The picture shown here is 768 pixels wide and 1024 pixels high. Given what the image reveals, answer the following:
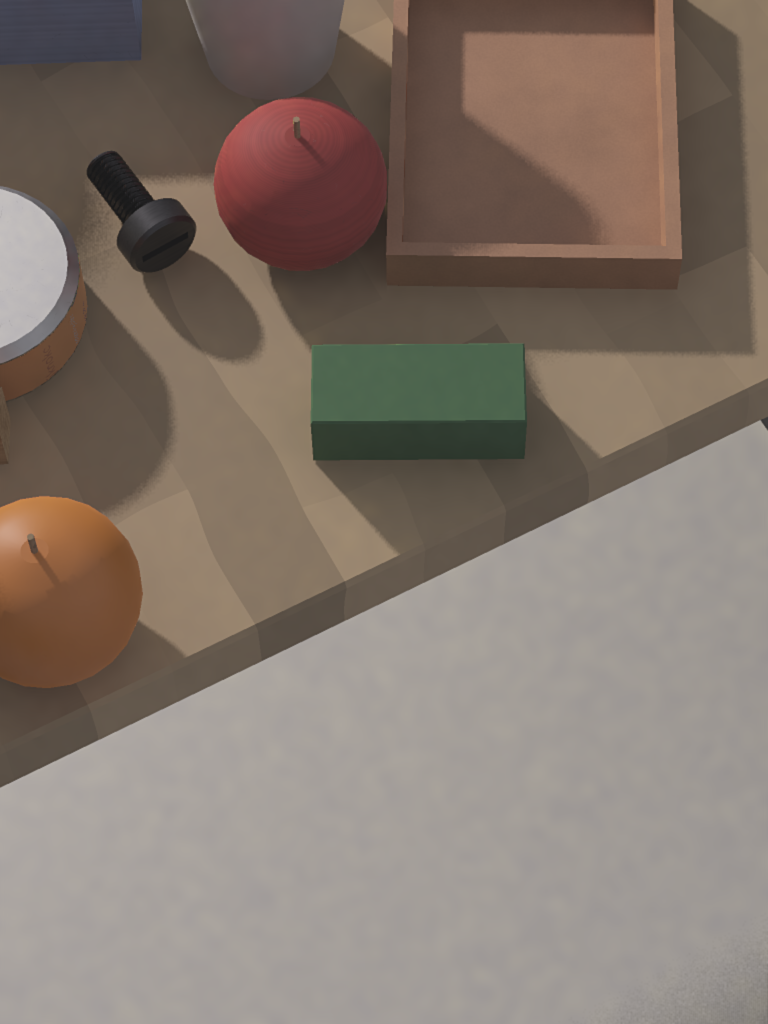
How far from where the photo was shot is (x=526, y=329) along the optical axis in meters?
1.004

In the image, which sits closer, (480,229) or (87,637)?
(87,637)

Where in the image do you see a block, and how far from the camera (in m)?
[418, 401], 0.956 m

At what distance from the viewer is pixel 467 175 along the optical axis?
1036mm

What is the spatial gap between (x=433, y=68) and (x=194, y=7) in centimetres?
10.7

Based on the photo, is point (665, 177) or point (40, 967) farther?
point (40, 967)

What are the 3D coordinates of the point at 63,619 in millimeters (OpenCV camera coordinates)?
(-110, 37, 886)

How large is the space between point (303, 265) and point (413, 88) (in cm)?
11.1

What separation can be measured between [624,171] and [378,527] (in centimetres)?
18.8

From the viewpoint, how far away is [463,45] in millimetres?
1067

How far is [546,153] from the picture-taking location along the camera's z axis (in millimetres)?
1040

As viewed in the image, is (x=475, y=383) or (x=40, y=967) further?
(x=40, y=967)

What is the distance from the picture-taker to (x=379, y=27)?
107.6 cm

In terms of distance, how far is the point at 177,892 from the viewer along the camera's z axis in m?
1.699

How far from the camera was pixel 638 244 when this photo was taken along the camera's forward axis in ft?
3.342

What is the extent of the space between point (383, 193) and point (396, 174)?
0.081ft

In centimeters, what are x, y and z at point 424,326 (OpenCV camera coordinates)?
(1.6, -7.2, 100.5)

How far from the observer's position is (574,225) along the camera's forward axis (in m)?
1.023
